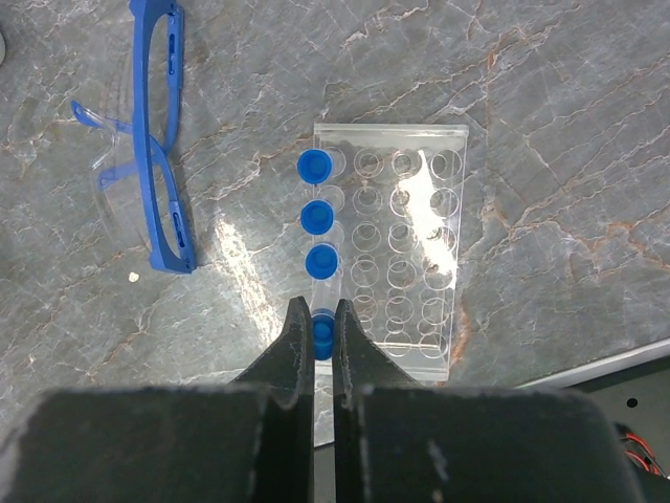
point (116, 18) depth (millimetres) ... 231
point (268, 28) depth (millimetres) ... 226
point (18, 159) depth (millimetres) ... 251
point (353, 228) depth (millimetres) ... 242
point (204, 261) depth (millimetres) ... 254
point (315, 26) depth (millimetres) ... 224
